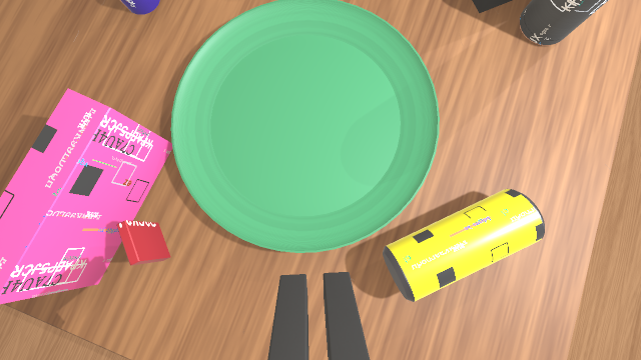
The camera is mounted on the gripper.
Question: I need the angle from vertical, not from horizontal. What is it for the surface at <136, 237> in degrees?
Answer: 1 deg

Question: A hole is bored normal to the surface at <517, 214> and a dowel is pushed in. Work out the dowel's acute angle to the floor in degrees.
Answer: 77 deg

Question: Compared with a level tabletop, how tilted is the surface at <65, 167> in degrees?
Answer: 0 deg

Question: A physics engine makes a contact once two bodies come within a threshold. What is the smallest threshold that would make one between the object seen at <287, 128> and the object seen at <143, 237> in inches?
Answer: 1.9 inches

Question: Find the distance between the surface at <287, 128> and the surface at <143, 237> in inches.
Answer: 6.8 inches

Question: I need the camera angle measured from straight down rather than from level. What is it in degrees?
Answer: 10 deg

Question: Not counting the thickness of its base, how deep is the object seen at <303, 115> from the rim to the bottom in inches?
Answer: 0.6 inches

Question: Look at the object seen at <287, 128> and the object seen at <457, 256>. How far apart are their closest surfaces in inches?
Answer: 0.6 inches

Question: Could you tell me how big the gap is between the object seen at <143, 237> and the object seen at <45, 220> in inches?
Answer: 0.8 inches

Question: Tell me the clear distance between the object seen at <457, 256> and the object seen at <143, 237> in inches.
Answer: 8.3 inches

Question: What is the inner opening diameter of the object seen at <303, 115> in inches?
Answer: 10.6 inches

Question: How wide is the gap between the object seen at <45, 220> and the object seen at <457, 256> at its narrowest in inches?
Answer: 9.6 inches

